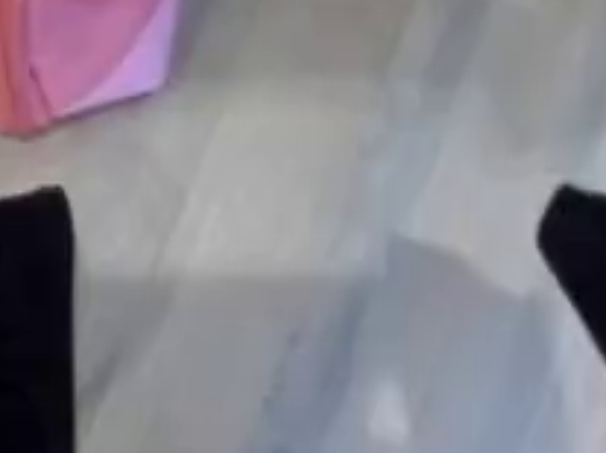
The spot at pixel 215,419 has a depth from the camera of 33.6 cm.
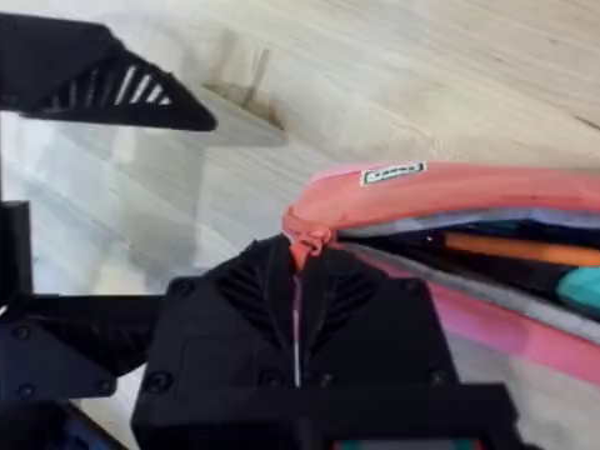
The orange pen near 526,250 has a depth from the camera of 24.7 cm.
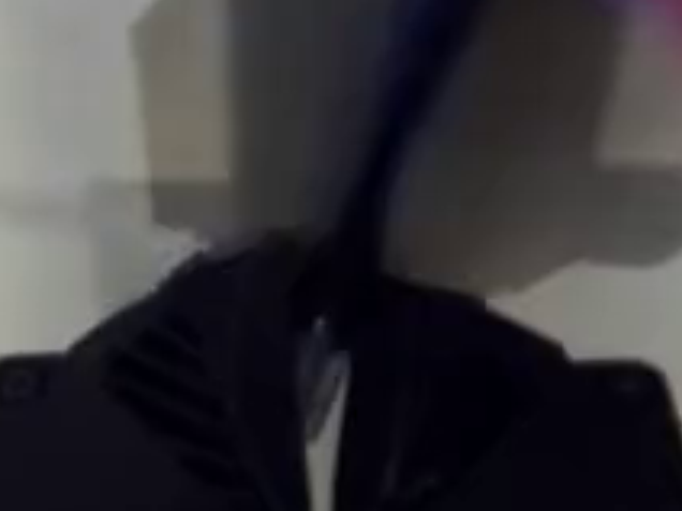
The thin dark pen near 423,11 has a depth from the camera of 17.1 cm.
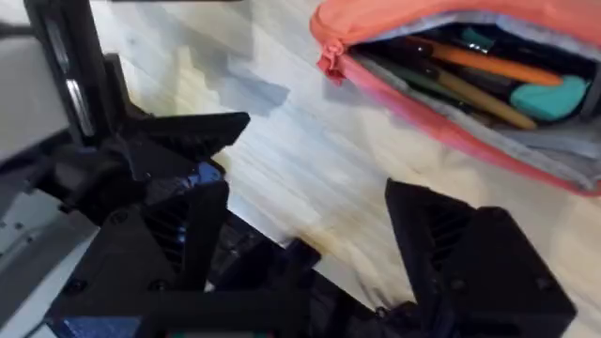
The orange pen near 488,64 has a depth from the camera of 23.4 cm.
